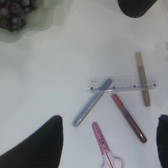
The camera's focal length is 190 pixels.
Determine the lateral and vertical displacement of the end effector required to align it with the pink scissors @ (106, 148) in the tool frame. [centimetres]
left: 0.5 centimetres; down: 22.0 centimetres
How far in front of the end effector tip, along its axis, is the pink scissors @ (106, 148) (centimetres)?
23.2 centimetres
